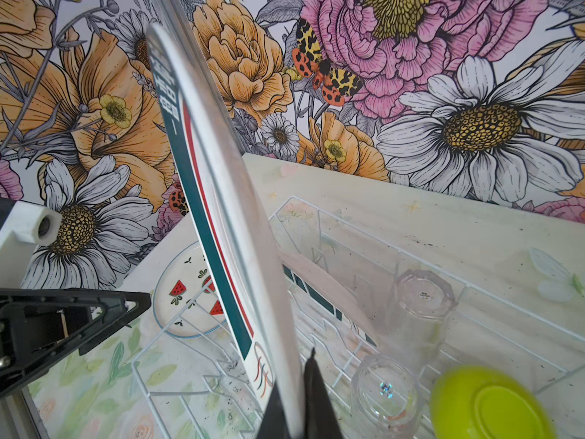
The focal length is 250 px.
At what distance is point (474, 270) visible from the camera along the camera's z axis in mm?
388

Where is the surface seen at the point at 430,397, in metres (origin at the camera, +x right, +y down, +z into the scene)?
(0.168, 0.201, 0.283)

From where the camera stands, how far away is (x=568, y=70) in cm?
31.0

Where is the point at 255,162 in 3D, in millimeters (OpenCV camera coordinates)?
(-109, -157, 748)

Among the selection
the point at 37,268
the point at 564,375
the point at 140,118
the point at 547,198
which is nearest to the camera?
the point at 564,375

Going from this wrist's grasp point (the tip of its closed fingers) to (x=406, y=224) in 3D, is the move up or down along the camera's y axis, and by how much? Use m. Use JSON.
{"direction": "up", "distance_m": 0.045}

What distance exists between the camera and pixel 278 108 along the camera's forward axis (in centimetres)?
62.9

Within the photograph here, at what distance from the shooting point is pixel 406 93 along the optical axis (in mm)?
435

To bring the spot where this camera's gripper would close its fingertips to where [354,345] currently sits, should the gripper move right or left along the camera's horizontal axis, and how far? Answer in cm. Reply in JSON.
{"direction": "right", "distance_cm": 9.4}

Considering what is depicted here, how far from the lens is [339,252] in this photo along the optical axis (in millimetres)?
477

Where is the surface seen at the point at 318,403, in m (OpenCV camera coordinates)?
(0.008, 0.049, 0.067)

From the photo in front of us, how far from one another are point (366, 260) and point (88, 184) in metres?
0.600

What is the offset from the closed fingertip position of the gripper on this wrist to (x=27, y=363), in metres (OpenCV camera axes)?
(-0.179, 0.035, 0.072)

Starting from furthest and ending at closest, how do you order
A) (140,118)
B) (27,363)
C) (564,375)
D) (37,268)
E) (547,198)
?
(140,118) > (37,268) > (547,198) > (564,375) > (27,363)

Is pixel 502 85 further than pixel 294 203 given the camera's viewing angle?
No

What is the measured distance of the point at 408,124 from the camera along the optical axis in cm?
46.9

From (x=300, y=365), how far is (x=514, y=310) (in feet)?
1.384

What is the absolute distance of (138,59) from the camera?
0.567 meters

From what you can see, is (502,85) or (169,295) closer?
(502,85)

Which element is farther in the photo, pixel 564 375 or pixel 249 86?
pixel 249 86

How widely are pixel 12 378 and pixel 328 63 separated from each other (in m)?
0.550

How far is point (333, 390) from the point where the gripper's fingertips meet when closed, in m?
0.302

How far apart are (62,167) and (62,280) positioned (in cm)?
22.8

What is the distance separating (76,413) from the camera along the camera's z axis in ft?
1.359

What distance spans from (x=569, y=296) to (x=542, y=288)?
29 mm

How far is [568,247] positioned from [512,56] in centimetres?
28.4

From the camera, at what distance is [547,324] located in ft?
1.024
